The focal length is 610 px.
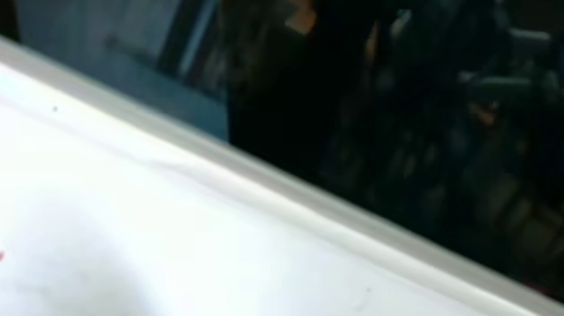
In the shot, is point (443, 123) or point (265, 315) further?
point (265, 315)

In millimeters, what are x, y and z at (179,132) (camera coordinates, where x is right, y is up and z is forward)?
(-97, 23, 618)

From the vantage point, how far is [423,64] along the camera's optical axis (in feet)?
1.863

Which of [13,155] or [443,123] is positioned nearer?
[443,123]

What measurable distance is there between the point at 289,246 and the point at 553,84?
30.7 centimetres

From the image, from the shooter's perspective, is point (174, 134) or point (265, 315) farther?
point (265, 315)

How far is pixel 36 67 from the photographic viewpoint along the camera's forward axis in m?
0.610

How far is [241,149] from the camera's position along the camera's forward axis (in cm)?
63.1

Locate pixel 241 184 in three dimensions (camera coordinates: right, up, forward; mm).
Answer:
(-38, -27, 604)

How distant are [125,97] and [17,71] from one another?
9.3cm

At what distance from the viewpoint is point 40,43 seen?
0.616m

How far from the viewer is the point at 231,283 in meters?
0.651

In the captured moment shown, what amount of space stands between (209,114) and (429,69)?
8.62 inches

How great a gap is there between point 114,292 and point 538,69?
0.499 meters

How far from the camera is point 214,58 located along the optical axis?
59.7 cm

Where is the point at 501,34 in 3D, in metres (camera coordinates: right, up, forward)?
(0.203, 0.115, 0.546)

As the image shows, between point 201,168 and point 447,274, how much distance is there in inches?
10.64

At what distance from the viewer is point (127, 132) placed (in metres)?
0.601

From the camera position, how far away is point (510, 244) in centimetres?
62.8

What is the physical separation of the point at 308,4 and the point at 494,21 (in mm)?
170

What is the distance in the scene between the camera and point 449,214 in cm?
62.5
